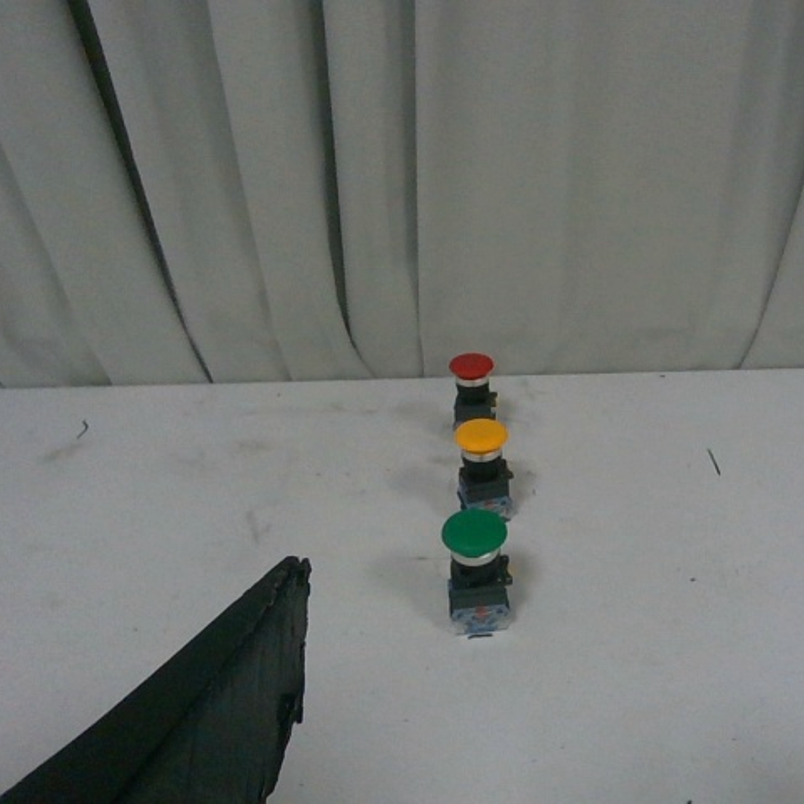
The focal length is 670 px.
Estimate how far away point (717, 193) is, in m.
0.588
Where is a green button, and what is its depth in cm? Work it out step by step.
Pixel: (474, 531)
Endpoints: (443, 533), (506, 533)
Size in pixels = 506 - 443 = 63 px
Actual size: about 3.9 cm
Distance from the camera = focal length * actual size / size in pixels = 670 * 3.9 / 63 = 41.5 cm
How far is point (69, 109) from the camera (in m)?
0.539
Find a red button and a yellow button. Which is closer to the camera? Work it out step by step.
Red button: at (468, 367), depth: about 56.2 cm
Yellow button: at (478, 436), depth: about 46.6 cm
Comparison: 46.6 < 56.2
Closer: yellow button
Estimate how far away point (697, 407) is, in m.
0.643
